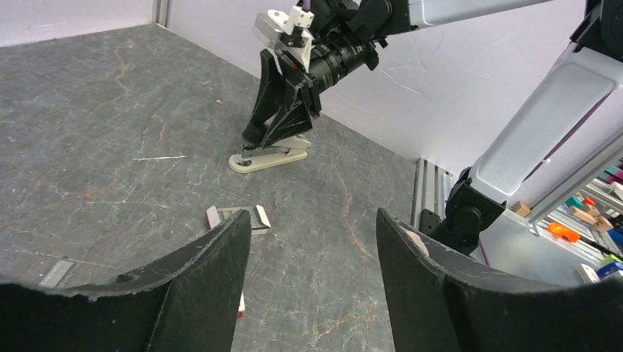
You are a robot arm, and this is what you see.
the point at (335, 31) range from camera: 17.0 inches
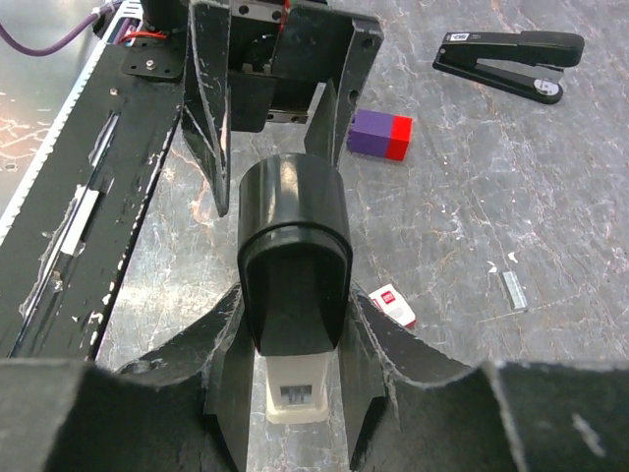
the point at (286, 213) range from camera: 4.0 inches
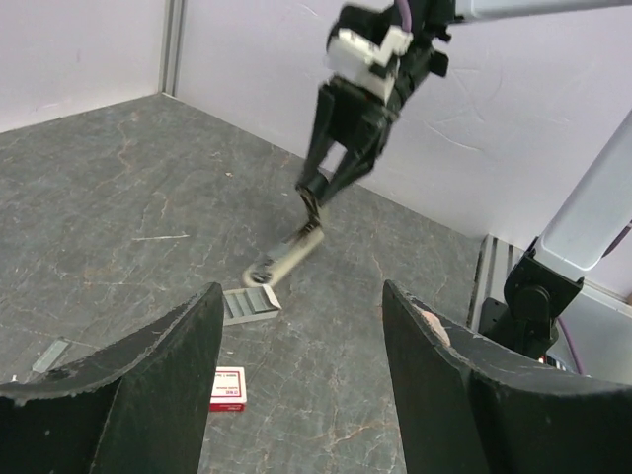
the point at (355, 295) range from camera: 21.7 inches
